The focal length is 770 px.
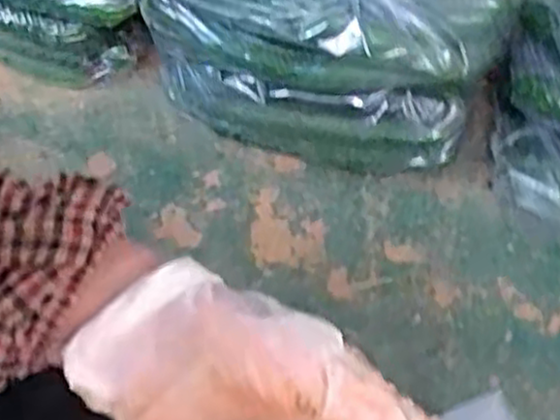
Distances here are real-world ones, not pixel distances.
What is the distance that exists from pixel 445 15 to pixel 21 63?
56.5 cm

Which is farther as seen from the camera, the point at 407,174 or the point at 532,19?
the point at 407,174

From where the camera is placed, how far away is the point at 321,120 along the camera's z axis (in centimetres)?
85.0

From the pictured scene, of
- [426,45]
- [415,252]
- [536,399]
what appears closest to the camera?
[426,45]

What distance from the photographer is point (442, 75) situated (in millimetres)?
761

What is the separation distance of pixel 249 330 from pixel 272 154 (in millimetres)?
709

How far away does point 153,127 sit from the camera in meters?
0.986

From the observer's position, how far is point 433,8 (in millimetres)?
760

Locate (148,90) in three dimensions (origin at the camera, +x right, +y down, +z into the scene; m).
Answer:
(-0.174, -0.158, 1.001)

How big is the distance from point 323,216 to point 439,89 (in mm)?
203

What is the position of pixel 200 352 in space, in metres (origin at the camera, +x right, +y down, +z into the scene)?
(-0.026, 0.045, 0.248)

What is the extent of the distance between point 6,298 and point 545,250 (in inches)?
29.32

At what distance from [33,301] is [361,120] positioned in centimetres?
62.5

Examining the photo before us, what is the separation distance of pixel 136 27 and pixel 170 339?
0.784m

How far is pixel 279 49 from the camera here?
781 millimetres

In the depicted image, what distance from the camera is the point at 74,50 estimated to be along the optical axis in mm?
979

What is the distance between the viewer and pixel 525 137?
2.837 ft

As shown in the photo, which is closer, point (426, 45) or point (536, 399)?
point (426, 45)

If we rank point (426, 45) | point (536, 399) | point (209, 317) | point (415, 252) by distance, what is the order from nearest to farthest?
point (209, 317), point (426, 45), point (536, 399), point (415, 252)

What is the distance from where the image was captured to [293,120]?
86.5cm

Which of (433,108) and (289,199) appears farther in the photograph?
(289,199)

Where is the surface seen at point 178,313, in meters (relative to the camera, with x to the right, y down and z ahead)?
(-0.033, 0.033, 0.253)

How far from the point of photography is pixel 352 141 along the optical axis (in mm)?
867
